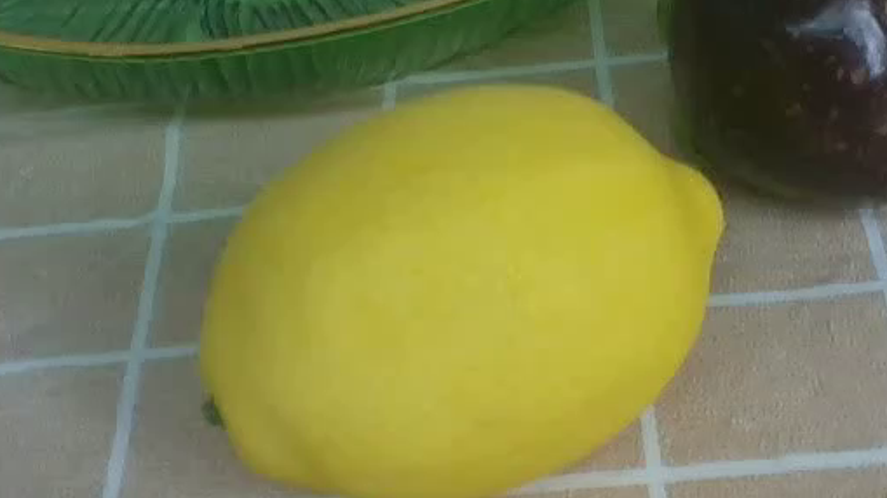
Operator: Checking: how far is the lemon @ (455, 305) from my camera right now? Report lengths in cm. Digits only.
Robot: 23.1
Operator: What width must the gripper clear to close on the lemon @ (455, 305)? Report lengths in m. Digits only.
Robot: 0.062
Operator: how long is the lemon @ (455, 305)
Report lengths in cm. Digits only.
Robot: 8.8
